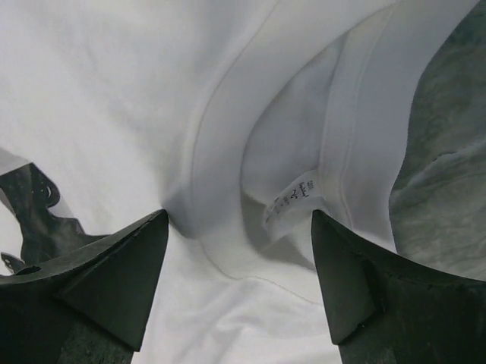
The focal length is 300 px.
is the white t-shirt @ (190,108) more right than the gripper fingers
Write 1 for yes and 0 for no. 0
What is the forward (approach-axis) distance from the jaw tips to the white t-shirt @ (190,108)? Measure in centimetres. Just the number. 2.2
